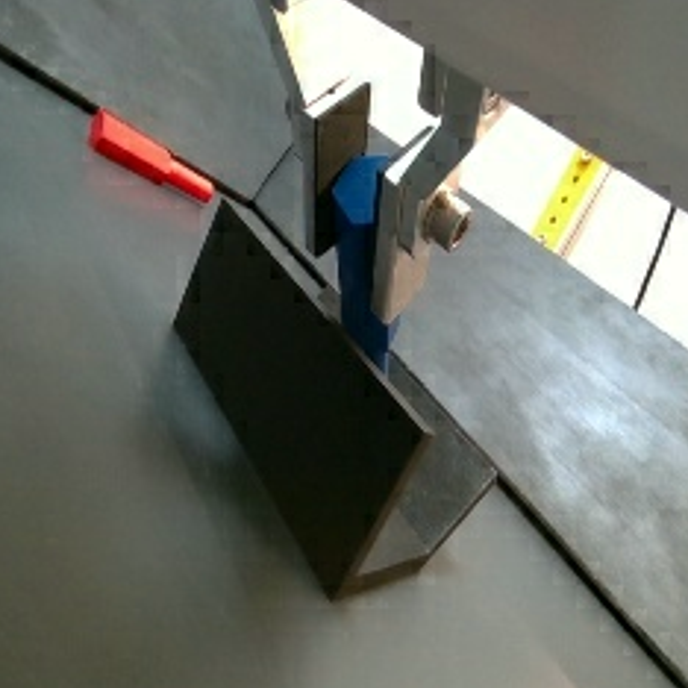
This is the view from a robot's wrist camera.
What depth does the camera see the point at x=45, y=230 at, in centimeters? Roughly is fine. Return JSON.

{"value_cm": 19}

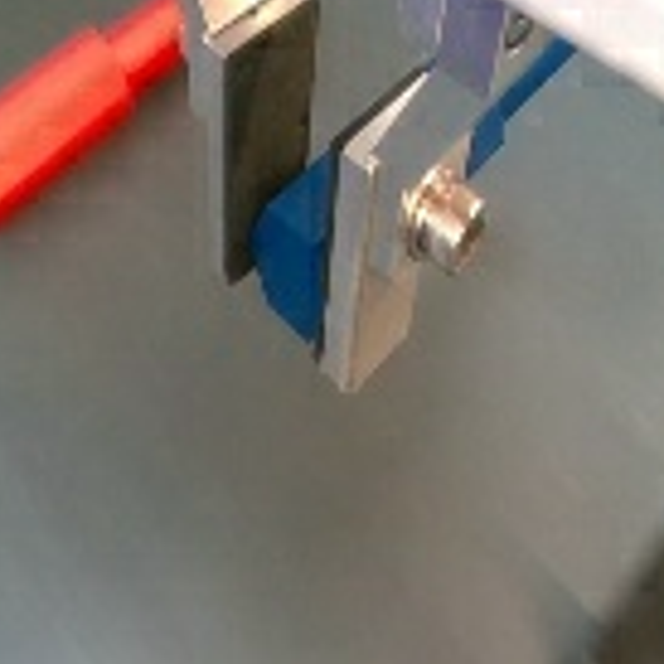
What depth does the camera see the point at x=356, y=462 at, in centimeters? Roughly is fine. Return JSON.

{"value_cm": 20}

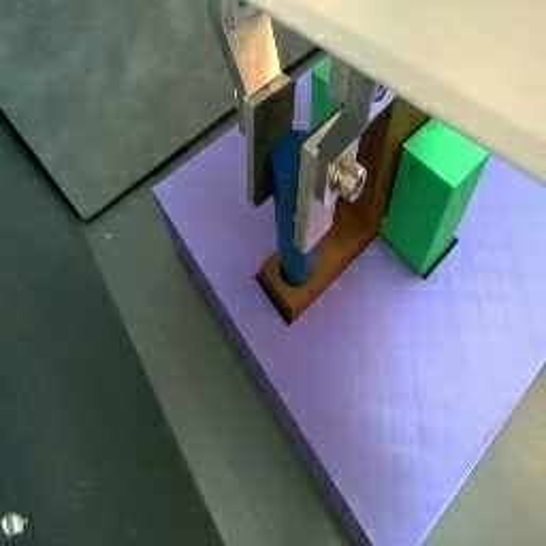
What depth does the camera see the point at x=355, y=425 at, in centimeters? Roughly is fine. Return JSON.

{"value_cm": 17}

